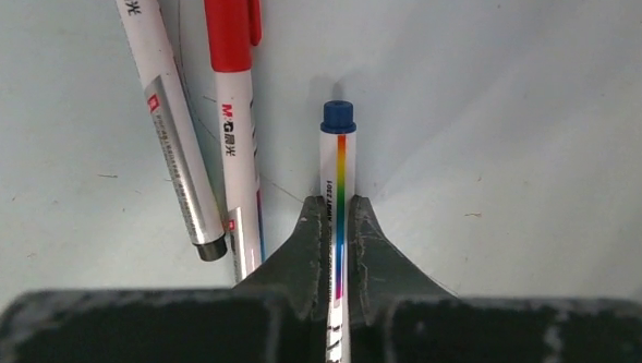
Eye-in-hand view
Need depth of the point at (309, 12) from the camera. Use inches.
5.1 in
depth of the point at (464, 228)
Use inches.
6.4 in
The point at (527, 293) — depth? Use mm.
177 mm
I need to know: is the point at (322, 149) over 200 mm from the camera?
No
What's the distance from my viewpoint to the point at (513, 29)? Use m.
0.137 m
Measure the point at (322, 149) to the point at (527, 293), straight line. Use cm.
10.1 cm
